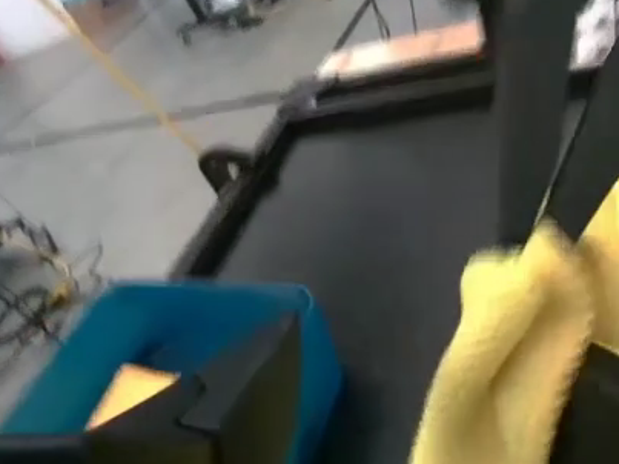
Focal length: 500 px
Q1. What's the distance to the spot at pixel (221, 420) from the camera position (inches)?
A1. 2.4 in

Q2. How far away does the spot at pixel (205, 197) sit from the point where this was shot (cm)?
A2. 246.4 cm

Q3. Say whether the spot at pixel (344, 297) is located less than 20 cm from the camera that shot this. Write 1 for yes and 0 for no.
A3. 0

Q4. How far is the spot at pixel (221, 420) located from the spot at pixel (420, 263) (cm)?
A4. 30.0 cm

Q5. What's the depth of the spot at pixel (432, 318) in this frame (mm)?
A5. 309 mm

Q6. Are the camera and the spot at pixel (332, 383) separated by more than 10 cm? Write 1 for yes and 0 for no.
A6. 1

